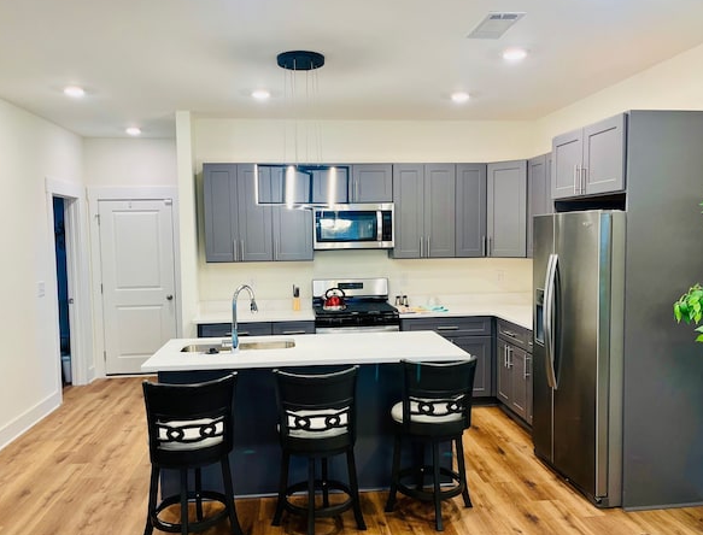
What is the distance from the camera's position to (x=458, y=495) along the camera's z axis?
3.28 metres

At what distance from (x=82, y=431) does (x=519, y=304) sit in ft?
13.6

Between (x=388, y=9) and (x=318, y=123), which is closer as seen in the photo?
(x=388, y=9)

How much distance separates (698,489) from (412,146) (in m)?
3.73

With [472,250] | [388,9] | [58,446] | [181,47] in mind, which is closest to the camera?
[388,9]

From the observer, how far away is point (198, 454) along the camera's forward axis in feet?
8.64

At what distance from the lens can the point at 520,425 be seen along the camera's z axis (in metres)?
4.52

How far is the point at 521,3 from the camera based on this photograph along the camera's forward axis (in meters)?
2.65

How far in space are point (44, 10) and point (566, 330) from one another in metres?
3.33

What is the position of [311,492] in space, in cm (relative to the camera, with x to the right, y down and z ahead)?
(-20, 114, 276)

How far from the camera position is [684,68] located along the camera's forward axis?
339 cm

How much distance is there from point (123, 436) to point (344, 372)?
8.61 feet

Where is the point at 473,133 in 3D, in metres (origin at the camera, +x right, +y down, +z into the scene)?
(1.24, -1.37, 5.54)

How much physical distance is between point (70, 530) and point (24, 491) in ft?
2.37

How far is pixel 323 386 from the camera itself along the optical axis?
8.84 feet

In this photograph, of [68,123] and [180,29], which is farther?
[68,123]

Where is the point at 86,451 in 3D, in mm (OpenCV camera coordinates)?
(-1999, 1388, 4140)

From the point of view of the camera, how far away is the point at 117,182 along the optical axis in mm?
6143

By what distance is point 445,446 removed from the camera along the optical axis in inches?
134

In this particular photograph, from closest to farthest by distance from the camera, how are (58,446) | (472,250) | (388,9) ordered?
(388,9)
(58,446)
(472,250)

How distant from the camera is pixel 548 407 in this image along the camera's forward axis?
142 inches

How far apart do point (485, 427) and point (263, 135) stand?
11.1 ft

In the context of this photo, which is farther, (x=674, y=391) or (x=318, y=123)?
(x=318, y=123)
